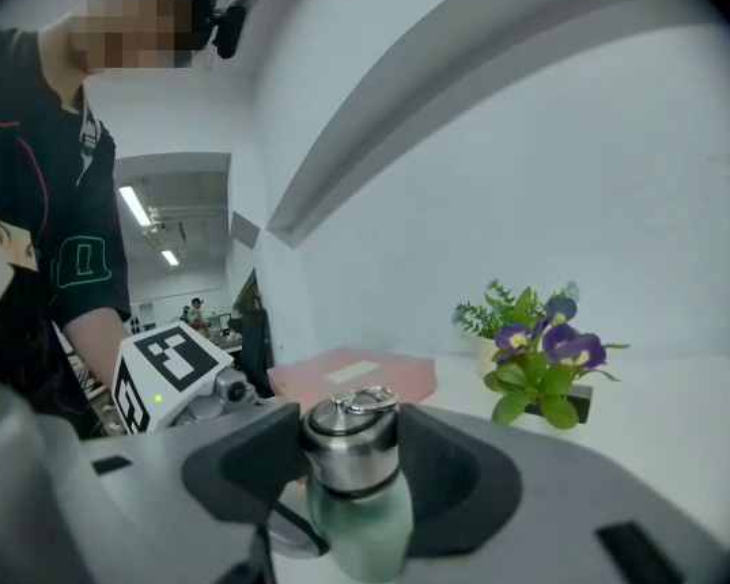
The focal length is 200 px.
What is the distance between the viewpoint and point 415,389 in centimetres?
32.0

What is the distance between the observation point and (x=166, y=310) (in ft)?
11.247

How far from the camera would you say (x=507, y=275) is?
1.292 ft

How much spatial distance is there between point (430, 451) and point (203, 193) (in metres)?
3.833

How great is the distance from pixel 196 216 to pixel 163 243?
4.643 ft

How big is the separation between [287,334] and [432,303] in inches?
37.53

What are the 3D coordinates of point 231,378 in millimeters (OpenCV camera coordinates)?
(-104, 68, 134)

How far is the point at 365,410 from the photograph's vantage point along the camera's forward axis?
91 mm

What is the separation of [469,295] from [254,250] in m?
1.441

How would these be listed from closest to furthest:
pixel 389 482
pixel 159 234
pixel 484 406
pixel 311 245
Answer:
pixel 389 482, pixel 484 406, pixel 311 245, pixel 159 234

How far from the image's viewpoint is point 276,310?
3.874ft

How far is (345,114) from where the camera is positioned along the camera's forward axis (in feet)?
1.655

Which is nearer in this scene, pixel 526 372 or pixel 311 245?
pixel 526 372

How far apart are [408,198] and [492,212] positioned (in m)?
0.238

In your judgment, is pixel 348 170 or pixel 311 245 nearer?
pixel 348 170

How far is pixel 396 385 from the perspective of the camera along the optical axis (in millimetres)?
300

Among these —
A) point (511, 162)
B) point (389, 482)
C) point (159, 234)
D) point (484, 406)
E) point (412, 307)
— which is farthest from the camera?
point (159, 234)

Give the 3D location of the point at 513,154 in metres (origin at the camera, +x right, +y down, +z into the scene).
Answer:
(0.304, -0.281, 0.332)

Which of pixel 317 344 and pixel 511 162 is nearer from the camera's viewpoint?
pixel 511 162

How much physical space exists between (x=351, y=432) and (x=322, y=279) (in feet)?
3.174

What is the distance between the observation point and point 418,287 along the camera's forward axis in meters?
0.583

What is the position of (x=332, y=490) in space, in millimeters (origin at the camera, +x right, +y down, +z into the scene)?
(-15, 104, 80)

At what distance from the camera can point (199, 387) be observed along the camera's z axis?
10.8 centimetres
